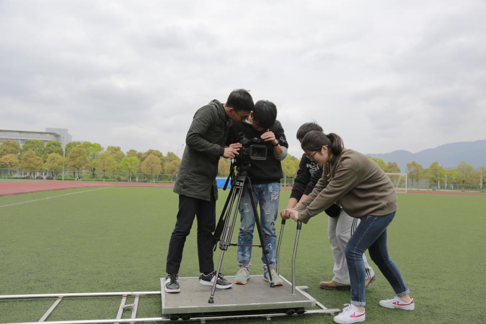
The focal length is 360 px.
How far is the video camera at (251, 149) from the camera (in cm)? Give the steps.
Endpoints: (237, 155), (267, 155)
Physical size ≈ 26.4 cm
Apparent size = 267 − 237 = 30 px
Distance = focal length × physical size / apparent size = 360 × 26.4 / 30 = 316.8 cm
